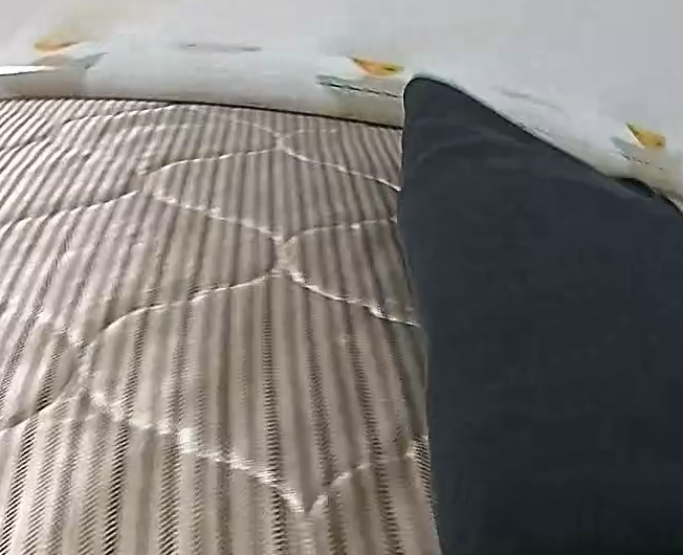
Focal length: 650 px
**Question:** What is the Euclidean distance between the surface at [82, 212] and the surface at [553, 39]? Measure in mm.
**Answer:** 409 mm

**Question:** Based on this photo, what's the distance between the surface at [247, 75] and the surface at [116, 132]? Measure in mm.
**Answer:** 108 mm

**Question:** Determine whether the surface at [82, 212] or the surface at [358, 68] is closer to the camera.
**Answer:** the surface at [82, 212]

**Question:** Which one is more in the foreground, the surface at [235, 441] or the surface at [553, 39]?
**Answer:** the surface at [235, 441]

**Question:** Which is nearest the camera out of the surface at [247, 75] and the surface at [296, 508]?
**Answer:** the surface at [296, 508]

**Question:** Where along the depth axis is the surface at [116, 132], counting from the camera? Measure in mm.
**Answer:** 415 mm

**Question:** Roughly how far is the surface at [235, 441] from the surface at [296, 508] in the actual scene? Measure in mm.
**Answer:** 33 mm

